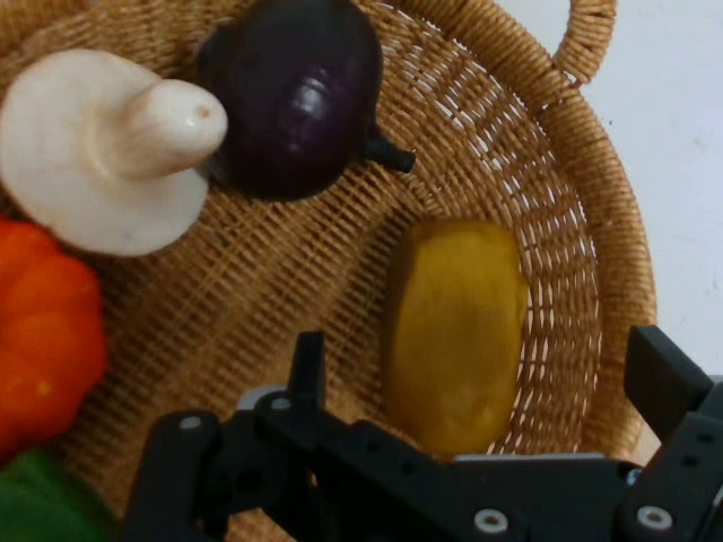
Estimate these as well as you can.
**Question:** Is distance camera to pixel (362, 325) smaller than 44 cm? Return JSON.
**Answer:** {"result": true}

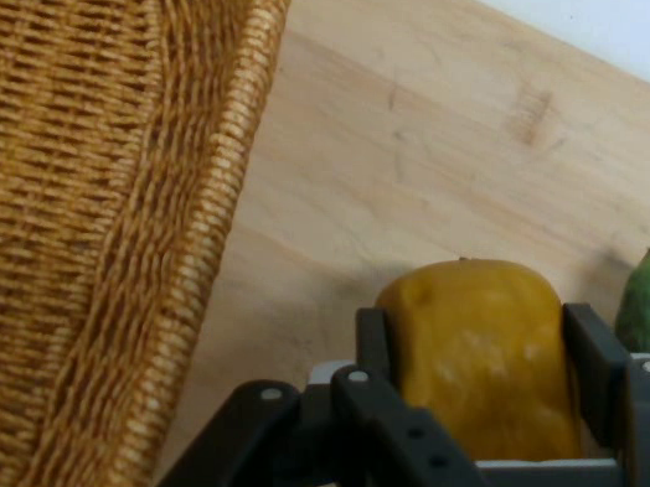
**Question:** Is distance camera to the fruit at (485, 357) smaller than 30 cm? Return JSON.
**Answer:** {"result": true}

